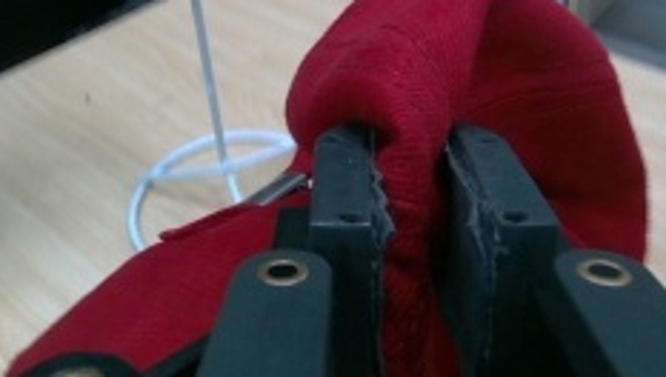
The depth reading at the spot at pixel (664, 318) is 2.4 inches.
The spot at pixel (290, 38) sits 22.4 inches from the camera.
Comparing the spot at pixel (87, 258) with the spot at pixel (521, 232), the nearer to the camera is the spot at pixel (521, 232).
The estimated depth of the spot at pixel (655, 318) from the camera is 2.4 inches.
